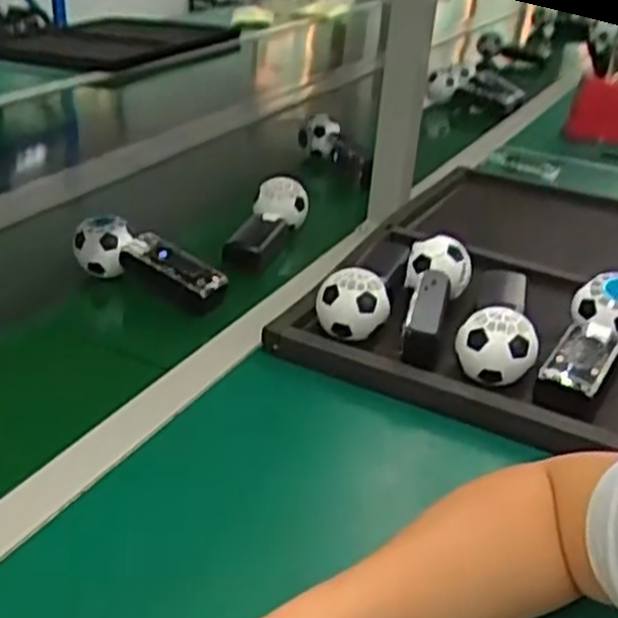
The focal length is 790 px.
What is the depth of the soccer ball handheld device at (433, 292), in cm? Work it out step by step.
Opposite edges: (447, 235), (415, 366)
Physical size ≈ 12.1 cm
Size in pixels = √((447 − 415)² + (366 − 235)²) = 135 px
Distance from the camera = focal length × physical size / size in pixels = 790 × 12.1 / 135 = 70.8 cm
